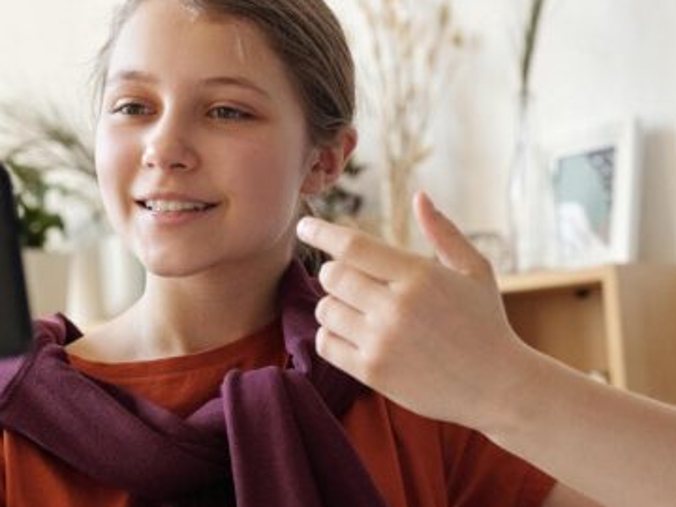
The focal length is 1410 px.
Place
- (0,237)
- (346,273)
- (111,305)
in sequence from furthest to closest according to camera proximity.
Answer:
(111,305)
(346,273)
(0,237)

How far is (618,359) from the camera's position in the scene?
2.17 meters

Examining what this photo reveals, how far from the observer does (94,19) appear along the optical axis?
3.18 metres

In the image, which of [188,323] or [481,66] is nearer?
[188,323]

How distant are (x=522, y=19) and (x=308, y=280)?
132 centimetres

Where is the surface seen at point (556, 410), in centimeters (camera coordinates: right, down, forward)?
(15, 10, 95)

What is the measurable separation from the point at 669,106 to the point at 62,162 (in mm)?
1223

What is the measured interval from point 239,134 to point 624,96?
134cm

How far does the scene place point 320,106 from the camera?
1362 millimetres

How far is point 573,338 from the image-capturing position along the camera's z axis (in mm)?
2406

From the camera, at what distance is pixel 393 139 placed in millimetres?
2647

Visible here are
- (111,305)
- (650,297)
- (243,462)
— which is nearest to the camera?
(243,462)

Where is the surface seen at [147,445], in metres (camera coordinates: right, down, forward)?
(-0.15, 0.15, 1.12)

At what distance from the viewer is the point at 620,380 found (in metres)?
2.17

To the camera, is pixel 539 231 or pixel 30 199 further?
pixel 30 199

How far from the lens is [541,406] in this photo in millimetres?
947

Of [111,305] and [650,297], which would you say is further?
[111,305]

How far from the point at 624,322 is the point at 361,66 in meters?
0.81

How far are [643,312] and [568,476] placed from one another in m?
1.28

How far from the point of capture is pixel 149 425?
1.15m

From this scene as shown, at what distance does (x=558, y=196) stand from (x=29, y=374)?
1.46 meters

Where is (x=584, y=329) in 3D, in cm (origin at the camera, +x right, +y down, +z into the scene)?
(41, 13, 240)

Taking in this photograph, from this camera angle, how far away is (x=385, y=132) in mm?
2599
